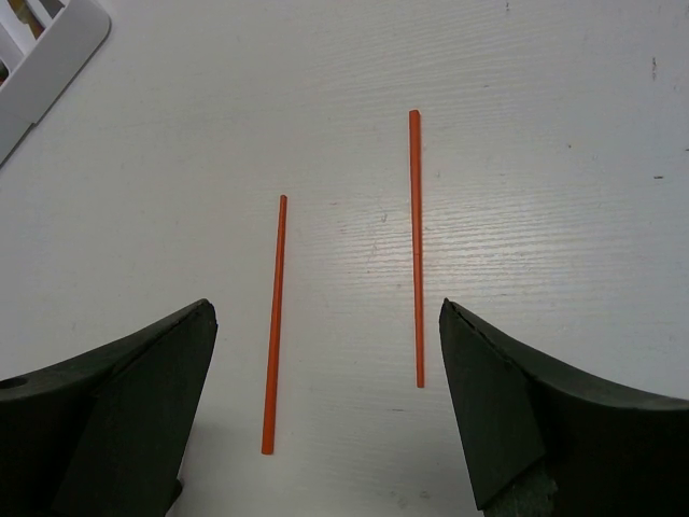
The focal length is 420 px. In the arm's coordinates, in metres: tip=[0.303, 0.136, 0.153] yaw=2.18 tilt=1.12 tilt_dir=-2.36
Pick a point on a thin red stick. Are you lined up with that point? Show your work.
Thin red stick: at (273, 349)
Going straight down, the gripper lands at: (408, 331)
Error right in the image ~ -0.098 m
Error up in the image ~ -0.012 m
Image right, in the arm's axes = (cos(yaw), sin(yaw)) = (cos(2.18), sin(2.18)) = (-0.572, 0.820)
Image up, in the arm's axes = (-sin(yaw), cos(yaw)) = (-0.820, -0.572)
Move = error right * image right + error up * image up = -0.098 * (-0.572, 0.820) + (-0.012) * (-0.820, -0.572) = (0.066, -0.073) m
New position = tip + move = (0.303, 0.136) + (0.066, -0.073) = (0.369, 0.063) m
Length of the move = sqrt(0.066**2 + (-0.073)**2) = 0.098 m
Lined up (within 0.02 m)? 0.098 >= 0.02, so no
